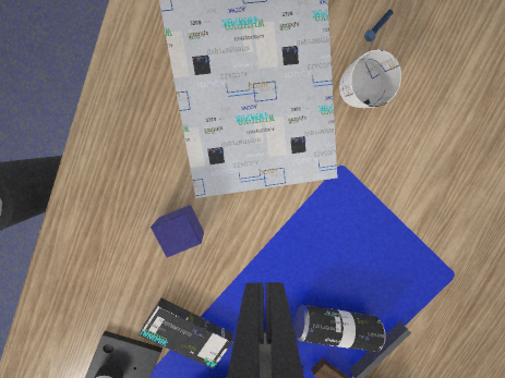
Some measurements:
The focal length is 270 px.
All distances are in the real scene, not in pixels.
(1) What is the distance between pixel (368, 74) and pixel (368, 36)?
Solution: about 5 cm
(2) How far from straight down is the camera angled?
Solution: about 12 deg
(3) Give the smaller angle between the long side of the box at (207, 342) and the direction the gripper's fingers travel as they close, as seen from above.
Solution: about 35 deg
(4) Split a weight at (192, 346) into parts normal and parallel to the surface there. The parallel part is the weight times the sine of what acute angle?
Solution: about 0 deg
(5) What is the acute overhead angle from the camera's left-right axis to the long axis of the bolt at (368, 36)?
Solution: about 49 deg
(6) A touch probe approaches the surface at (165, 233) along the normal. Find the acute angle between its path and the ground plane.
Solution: about 90 deg
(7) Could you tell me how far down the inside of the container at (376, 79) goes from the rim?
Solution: about 4 cm
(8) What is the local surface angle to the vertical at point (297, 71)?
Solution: about 90 deg
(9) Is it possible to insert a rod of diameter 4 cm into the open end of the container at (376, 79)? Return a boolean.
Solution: true
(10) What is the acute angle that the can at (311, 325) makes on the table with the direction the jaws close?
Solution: about 15 deg
